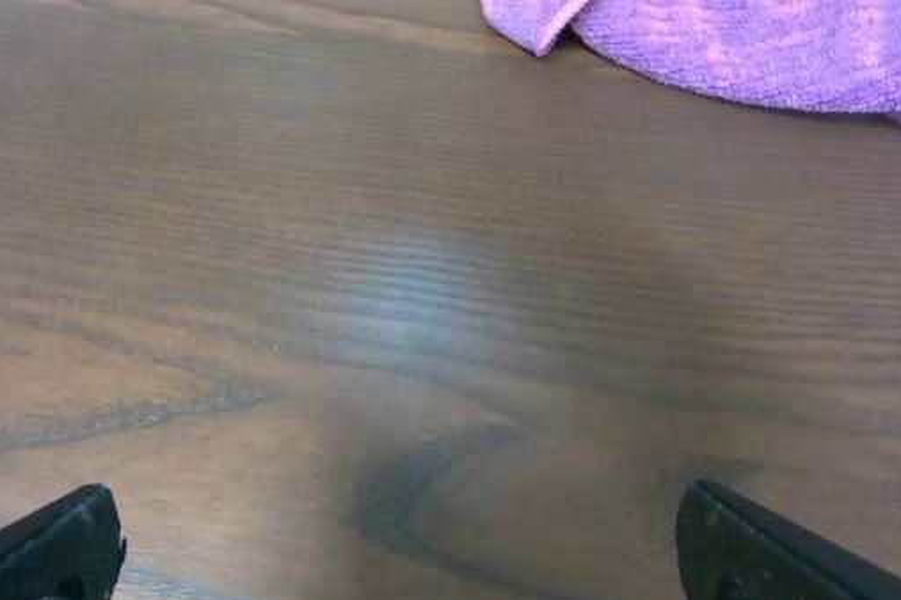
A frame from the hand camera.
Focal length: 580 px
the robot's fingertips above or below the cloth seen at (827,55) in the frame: below
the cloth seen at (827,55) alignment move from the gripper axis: right by 188 mm / up by 72 mm
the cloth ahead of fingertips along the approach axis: 201 mm
